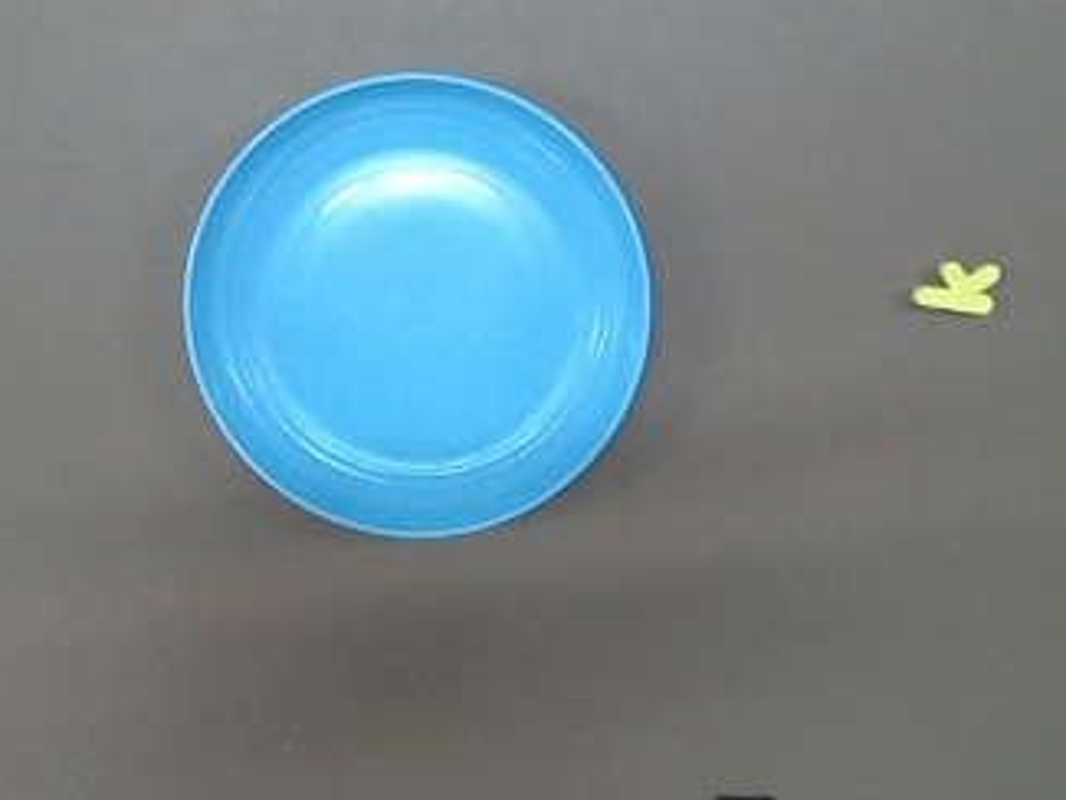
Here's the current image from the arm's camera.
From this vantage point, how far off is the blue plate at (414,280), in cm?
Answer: about 55.3 cm
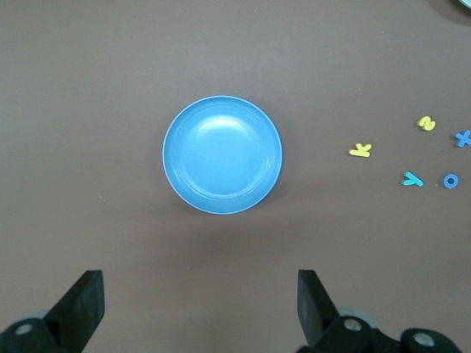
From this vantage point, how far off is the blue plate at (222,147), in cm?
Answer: about 55.9 cm
